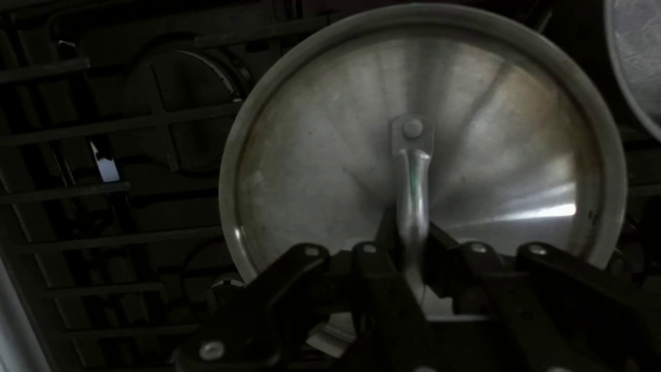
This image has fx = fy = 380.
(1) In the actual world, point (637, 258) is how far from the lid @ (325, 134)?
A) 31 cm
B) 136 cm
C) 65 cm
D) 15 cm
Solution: A) 31 cm
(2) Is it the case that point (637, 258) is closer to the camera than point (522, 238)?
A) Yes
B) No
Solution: B) No
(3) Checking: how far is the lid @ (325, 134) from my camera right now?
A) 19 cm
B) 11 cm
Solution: A) 19 cm
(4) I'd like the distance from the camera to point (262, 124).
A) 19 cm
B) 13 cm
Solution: A) 19 cm
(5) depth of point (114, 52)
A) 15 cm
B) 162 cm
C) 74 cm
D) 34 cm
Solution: D) 34 cm
